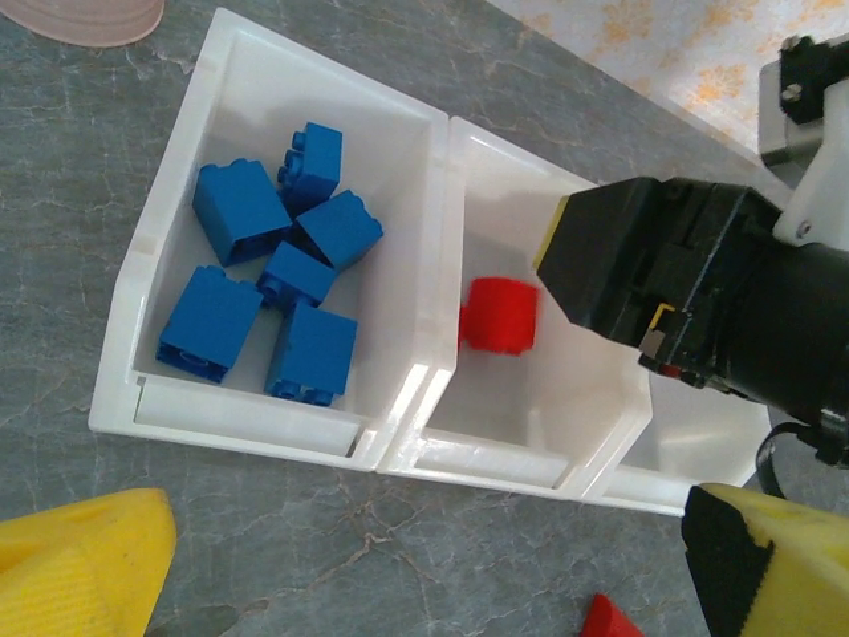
The true length of the blue lego at (210, 321), not its pixel size, is 0.045 metres.
The width across the blue lego at (210, 321) works out to 0.031 metres.
